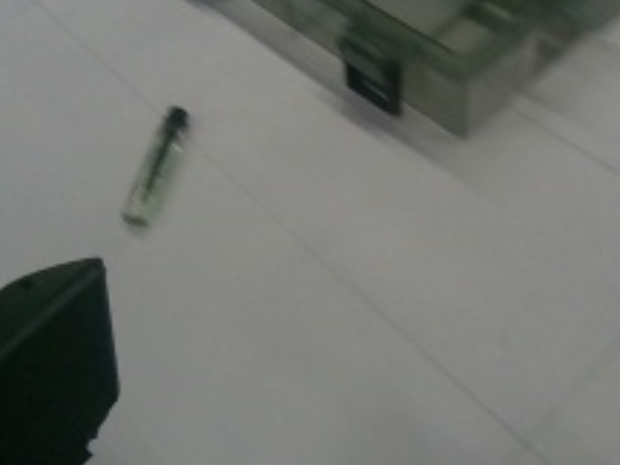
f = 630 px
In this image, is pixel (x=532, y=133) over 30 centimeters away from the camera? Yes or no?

No

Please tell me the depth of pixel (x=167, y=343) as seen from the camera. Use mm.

Approximately 207 millimeters

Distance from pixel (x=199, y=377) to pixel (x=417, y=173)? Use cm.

Approximately 10.2 centimeters

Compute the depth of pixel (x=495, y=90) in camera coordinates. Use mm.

Approximately 212 millimeters

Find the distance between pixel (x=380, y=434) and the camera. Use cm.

Approximately 17.7 centimeters

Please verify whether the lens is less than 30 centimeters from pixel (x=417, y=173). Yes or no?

Yes

